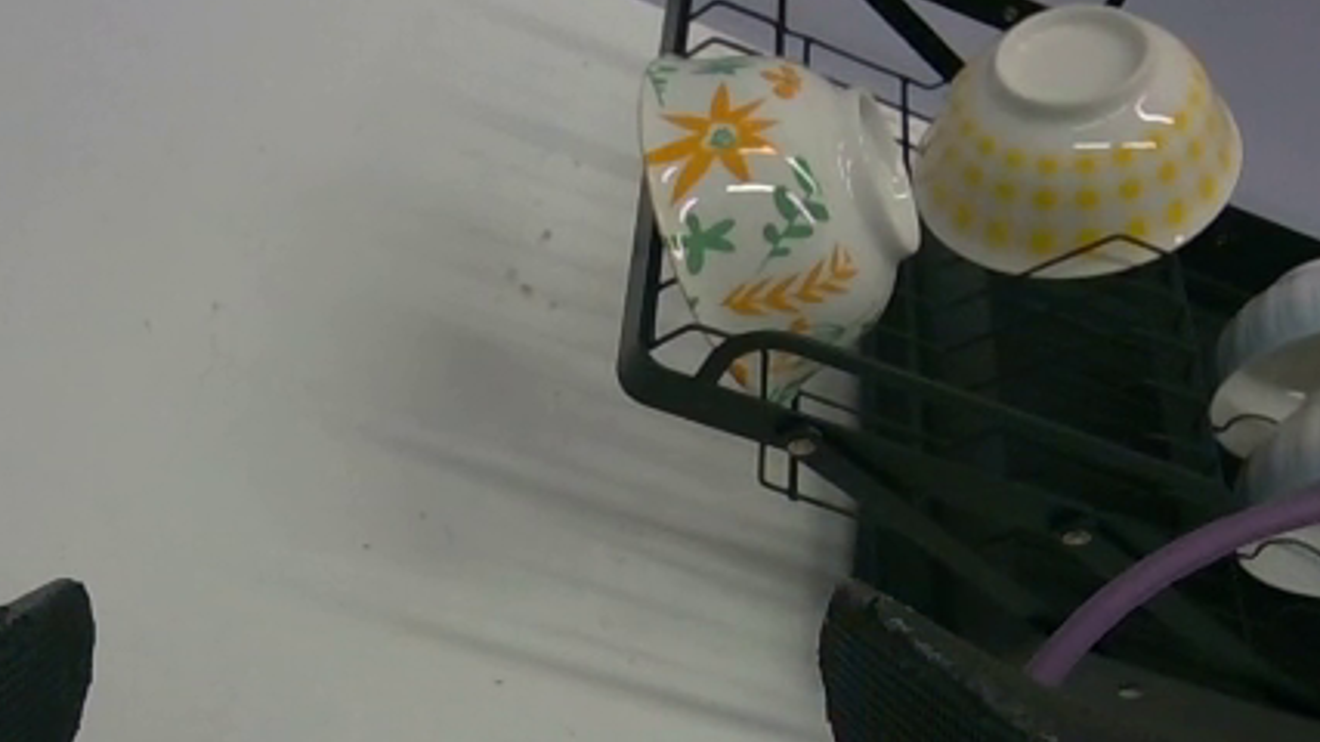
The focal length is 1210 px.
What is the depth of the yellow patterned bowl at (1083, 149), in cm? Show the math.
Actual span ≈ 9.8 cm
Opposite edges: (996, 43), (1142, 262)
Span in the image = √((1142 − 996)² + (262 − 43)²) = 263 px
Distance = focal length × actual span / span in the image = 1210 × 9.8 / 263 = 45.1 cm
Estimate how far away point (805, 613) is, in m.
0.52
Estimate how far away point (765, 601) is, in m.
0.51
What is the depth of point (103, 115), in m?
0.53
